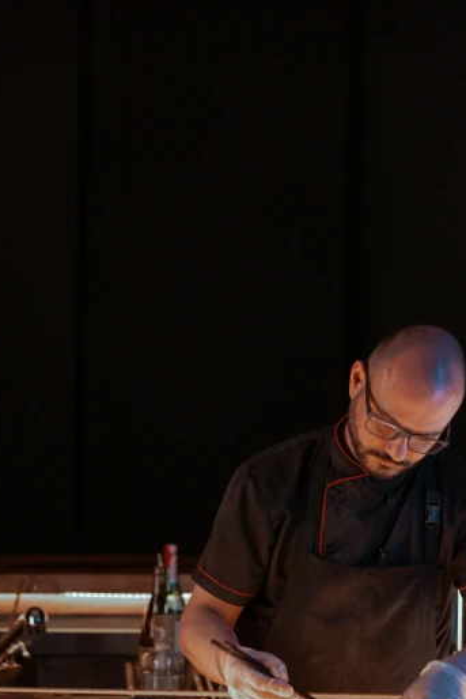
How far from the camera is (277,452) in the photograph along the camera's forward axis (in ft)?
10.6

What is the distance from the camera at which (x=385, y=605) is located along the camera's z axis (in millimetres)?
3090

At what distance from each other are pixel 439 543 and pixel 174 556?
4.12 feet

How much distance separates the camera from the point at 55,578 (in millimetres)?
4635

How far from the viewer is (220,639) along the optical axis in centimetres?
289

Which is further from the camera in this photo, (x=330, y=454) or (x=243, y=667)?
(x=330, y=454)

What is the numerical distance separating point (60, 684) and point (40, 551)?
1.59 m

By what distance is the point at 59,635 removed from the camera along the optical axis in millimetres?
4331

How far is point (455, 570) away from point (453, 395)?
564mm

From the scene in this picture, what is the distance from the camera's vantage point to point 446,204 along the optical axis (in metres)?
5.63

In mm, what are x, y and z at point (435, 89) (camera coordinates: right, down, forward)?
(947, -1217, 5620)

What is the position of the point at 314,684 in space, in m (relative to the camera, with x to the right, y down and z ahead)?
(0.21, 0.87, 3.11)

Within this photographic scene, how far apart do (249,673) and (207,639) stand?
35 cm

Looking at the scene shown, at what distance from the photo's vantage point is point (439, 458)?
10.5 feet

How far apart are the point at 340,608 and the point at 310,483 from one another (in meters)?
0.33

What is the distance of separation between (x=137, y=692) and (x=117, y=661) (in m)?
1.35

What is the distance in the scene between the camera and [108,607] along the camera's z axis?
4.50m

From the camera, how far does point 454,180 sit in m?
5.62

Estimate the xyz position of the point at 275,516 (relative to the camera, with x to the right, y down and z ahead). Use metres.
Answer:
(0.11, 0.43, 3.13)
